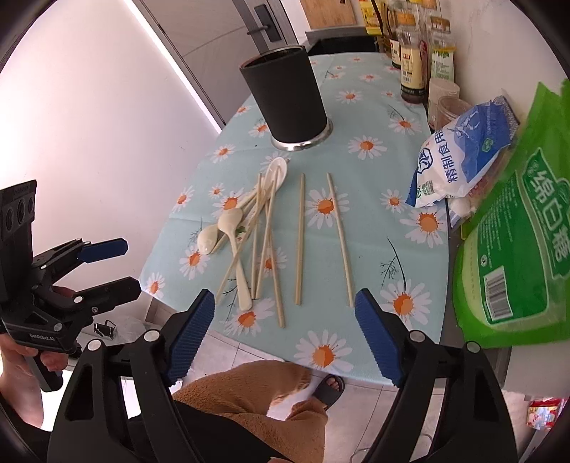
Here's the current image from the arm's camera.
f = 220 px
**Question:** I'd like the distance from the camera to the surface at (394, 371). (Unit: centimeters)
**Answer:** approximately 6.2 cm

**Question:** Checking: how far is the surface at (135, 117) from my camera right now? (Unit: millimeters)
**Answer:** approximately 1063 mm

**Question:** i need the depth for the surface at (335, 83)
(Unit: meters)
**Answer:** approximately 0.446 m

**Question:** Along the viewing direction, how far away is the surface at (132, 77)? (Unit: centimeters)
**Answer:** approximately 91.0 cm

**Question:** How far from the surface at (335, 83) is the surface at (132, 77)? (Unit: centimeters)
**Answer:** approximately 141.5 cm

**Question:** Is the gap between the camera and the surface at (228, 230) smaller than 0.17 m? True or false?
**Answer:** false

